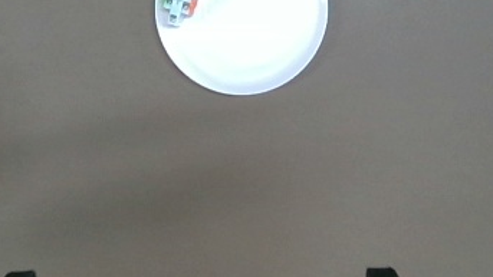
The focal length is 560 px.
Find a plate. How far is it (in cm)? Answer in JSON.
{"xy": [253, 33], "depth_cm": 61.3}
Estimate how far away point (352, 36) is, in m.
0.612
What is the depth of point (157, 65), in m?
0.624
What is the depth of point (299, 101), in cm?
62.1
